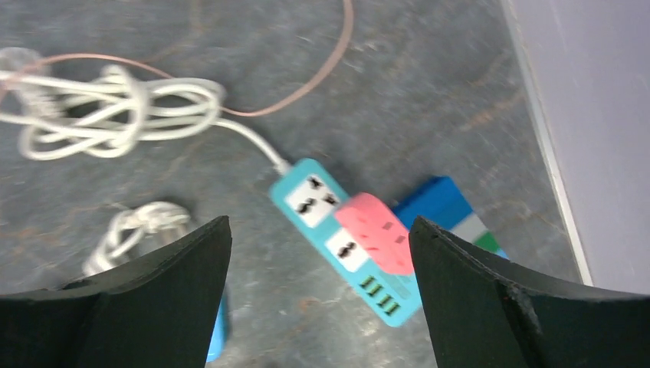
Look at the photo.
**distance from camera to pixel (197, 254)?**
roughly 110 millimeters

**What's the depth of pixel (444, 183) in this frame?**
roughly 278 millimeters

**For this image, determine the depth of pixel (132, 161).**
roughly 296 millimeters

**distance from camera to pixel (323, 33)?**
roughly 305 millimeters

**What's the distance to pixel (367, 125) from the camera position?**
roughly 307 millimeters

